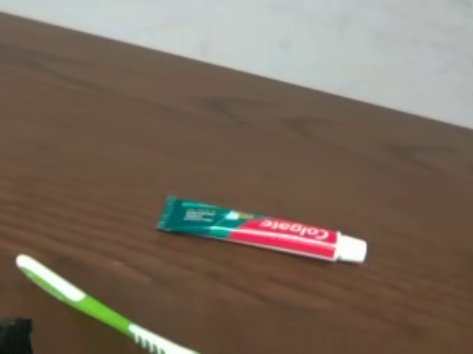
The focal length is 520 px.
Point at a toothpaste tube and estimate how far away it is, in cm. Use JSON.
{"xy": [198, 219], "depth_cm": 36.2}
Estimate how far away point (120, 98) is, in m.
0.499
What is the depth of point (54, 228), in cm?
33.8
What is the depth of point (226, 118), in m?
0.513
